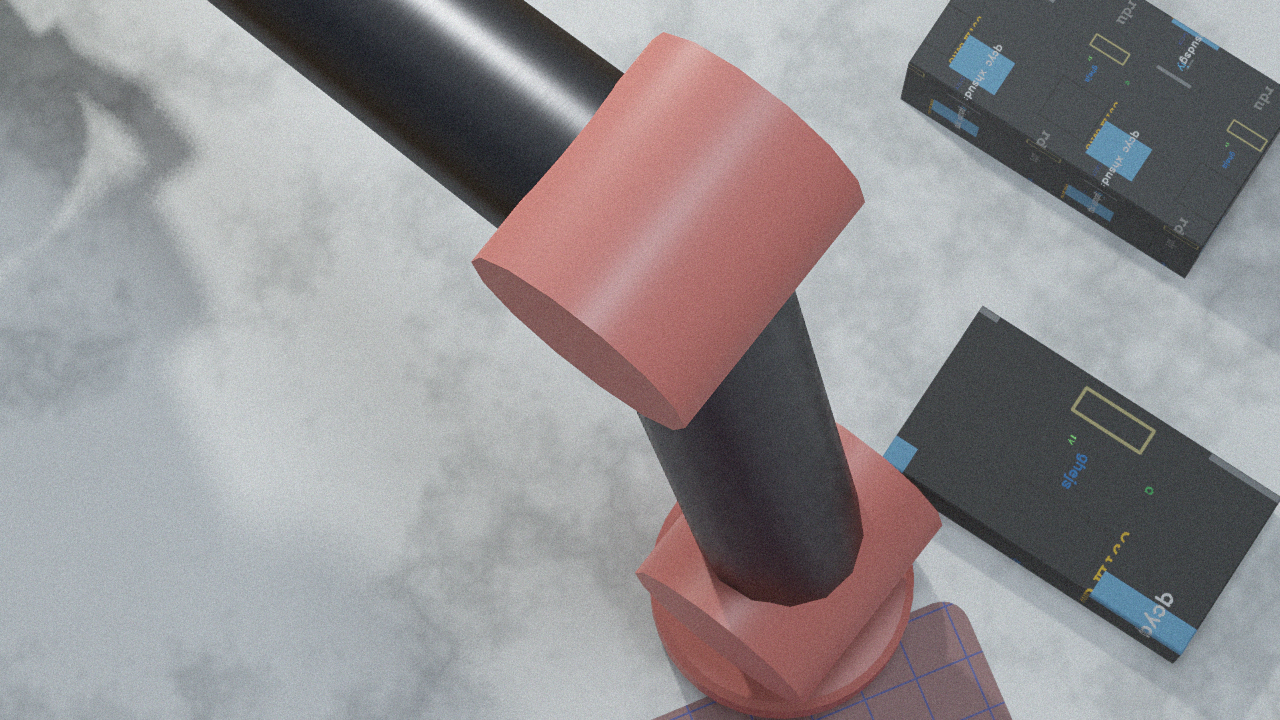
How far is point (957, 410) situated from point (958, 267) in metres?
0.087

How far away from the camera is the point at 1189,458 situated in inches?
79.11

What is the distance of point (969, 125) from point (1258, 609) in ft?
0.889

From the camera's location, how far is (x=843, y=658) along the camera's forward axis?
78.42 inches

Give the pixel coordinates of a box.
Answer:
(1080, 484)

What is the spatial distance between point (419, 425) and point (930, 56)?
0.304 meters

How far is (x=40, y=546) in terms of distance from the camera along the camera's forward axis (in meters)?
2.039

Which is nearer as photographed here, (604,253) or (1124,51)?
(604,253)

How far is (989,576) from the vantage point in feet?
6.679

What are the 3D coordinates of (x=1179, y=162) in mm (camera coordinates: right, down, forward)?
(255, -93, 2006)

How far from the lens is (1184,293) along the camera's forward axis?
206.3 centimetres

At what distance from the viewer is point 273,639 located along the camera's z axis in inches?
79.93

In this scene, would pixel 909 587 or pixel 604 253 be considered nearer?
pixel 604 253

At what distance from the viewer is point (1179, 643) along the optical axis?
1992 mm

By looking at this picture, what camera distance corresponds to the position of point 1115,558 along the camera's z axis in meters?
2.000

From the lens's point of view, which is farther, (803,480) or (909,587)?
(909,587)

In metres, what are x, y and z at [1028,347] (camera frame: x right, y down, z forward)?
(0.185, -0.006, 2.020)

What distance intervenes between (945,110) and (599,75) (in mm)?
572
